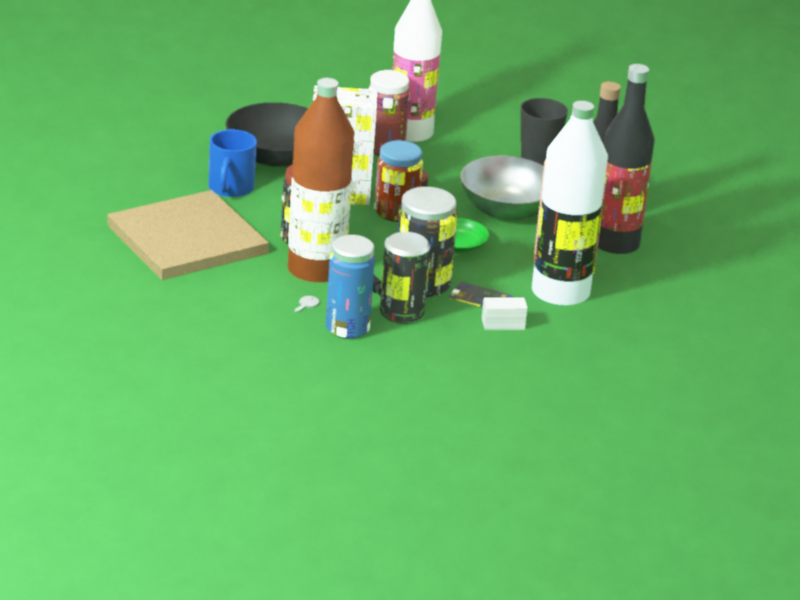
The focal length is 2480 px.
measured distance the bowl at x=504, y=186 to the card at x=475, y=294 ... 1.1 feet
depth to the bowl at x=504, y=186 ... 13.1 feet
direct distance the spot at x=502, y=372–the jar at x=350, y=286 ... 0.8 feet
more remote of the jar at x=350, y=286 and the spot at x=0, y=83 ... The spot at x=0, y=83
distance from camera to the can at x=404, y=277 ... 11.8 feet
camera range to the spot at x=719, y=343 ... 12.0 feet
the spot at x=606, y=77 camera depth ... 14.4 feet
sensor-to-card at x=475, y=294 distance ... 12.2 feet
